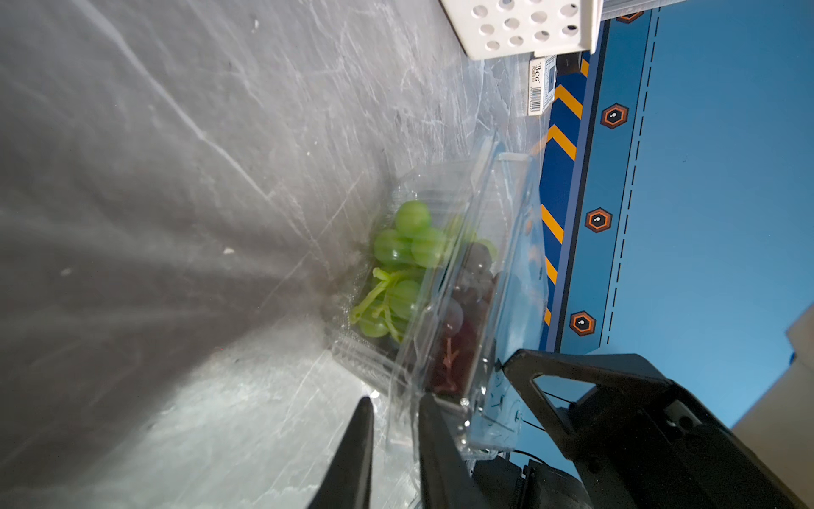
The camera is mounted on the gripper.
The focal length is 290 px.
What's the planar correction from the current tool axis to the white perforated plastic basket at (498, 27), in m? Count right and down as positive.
(+0.06, -0.12)
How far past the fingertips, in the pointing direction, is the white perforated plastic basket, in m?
0.16
